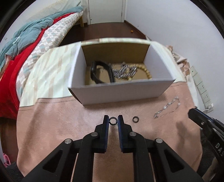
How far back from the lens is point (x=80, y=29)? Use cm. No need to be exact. 140 cm
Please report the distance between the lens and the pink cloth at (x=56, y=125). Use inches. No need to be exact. 6 in
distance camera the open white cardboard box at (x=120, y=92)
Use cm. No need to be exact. 14 cm
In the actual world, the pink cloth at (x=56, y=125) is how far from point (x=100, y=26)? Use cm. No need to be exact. 207 cm
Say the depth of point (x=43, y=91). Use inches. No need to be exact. 7 in
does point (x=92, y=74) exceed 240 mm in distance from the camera no
